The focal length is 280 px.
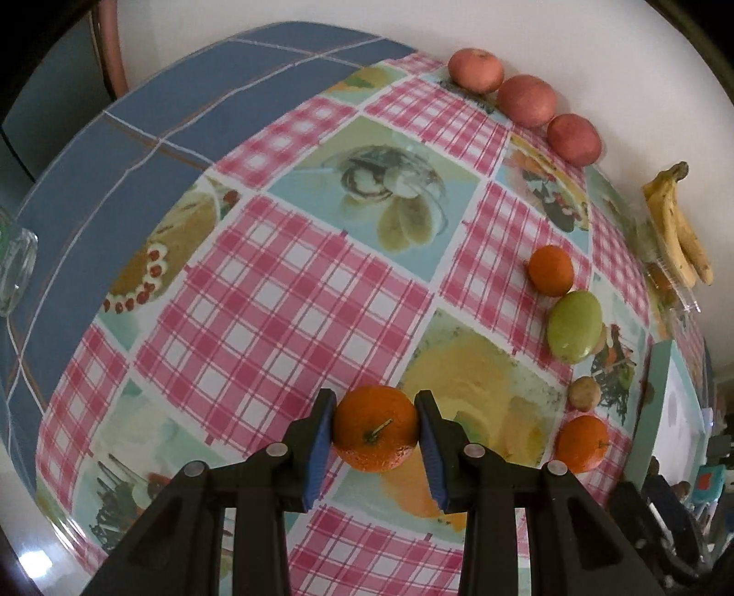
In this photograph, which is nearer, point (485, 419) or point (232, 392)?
point (232, 392)

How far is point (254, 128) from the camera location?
0.170 metres

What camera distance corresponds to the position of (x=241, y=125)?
169 mm

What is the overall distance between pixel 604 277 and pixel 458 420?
21.2cm

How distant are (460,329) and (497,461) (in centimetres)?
9.6

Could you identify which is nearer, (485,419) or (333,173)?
(485,419)

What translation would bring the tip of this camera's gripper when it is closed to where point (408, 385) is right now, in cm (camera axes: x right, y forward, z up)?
(1.9, 1.1, 0.2)

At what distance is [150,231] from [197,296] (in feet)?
0.214

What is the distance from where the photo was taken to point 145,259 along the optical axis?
0.419ft

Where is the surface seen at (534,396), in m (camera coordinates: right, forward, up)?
(0.105, 0.156, -0.048)

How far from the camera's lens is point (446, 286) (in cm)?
16.2

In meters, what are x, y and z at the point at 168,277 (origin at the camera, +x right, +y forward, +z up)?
(-0.116, 0.129, 0.025)

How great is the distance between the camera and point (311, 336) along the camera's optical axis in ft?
0.454

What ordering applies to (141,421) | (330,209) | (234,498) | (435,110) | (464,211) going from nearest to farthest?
(234,498)
(141,421)
(330,209)
(464,211)
(435,110)

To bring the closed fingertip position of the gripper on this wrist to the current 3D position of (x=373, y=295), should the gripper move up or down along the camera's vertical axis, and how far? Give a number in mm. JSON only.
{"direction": "up", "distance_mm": 49}

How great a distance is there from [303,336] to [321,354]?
1.3cm

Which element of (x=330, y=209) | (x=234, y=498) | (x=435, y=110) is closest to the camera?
(x=234, y=498)

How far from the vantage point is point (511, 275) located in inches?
6.94

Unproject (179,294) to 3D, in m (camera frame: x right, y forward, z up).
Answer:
(-0.105, 0.128, 0.015)

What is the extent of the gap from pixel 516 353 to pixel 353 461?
0.121m

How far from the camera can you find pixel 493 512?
5.1 centimetres

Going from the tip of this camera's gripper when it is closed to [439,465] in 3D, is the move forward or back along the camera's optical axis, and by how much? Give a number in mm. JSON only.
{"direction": "back", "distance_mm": 57}

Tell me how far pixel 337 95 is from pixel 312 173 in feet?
0.386

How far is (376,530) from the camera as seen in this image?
116 mm

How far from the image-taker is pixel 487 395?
0.490ft

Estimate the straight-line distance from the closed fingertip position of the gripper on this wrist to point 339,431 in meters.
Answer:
0.032

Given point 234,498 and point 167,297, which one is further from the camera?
point 167,297
